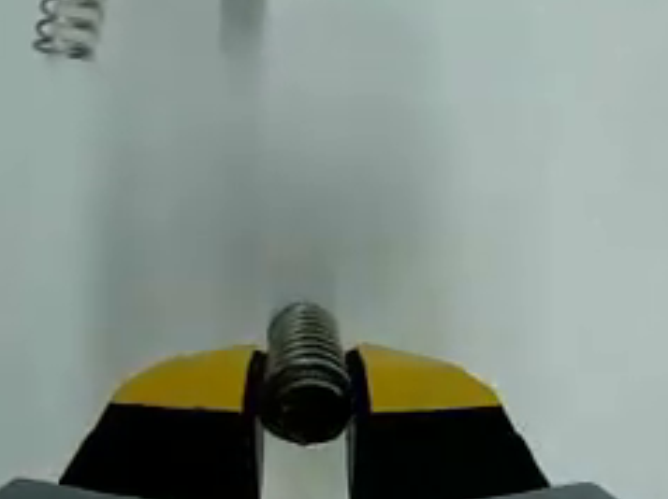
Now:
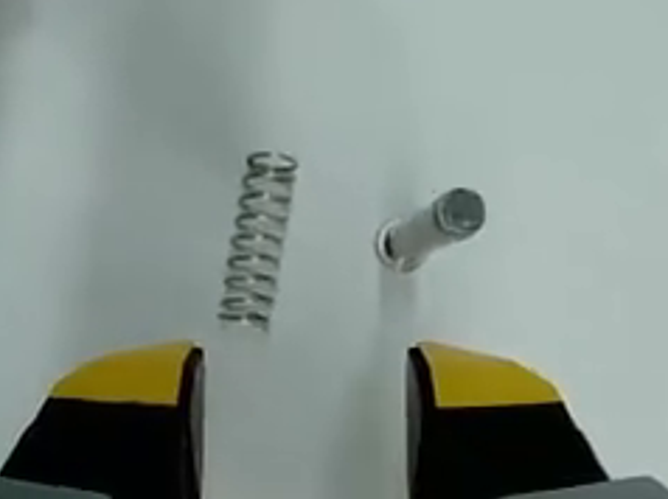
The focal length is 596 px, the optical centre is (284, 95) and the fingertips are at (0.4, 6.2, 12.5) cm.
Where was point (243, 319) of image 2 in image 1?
[66, 51]
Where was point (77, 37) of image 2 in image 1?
out of view
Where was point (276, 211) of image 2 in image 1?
out of view
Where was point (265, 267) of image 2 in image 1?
out of view
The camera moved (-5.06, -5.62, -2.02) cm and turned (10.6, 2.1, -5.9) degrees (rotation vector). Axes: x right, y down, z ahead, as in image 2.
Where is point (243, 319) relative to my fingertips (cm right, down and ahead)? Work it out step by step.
Same point in image 1: (66, 51)
Lens distortion: small
With the camera's turn undone = (66, 51) rotated by (-10.6, -2.1, 5.9) degrees = (41, 138)
Disparity in x = 41 − 243 = -202 px
Pixels from centre = 41 − 284 = -243 px
Depth = (focal length × move right − pixels from centre × move ahead) / disparity = (596 × (-5.06) − (-243) × (-2.02)) / (-202) = (-3015.76 − 490.86) / (-202) = -3506.62 / (-202) = 17.4 cm
Right of the camera ≈ -1.2 cm
Down from the camera ≈ 7.0 cm
Offset = (right, down, depth) − fingertips = (-1.2, 7.0, 17.4) − (0.4, 6.2, 12.5) = (-1.6, 0.8, 4.9) cm
If I closed now, would that point be between the fingertips? no
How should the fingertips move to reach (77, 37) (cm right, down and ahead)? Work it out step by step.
Same point in image 1: out of view, so can't triangulate
Estimated depth ≈ 20.2 cm
Right of the camera ≈ -7.4 cm
Down from the camera ≈ -2.0 cm
Offset = (right, down, depth) − fingertips = (-7.4, -2.0, 20.2) − (0.4, 6.2, 12.5) = (-7.8, -8.2, 7.7) cm
If I closed now, would that point be between the fingertips? no
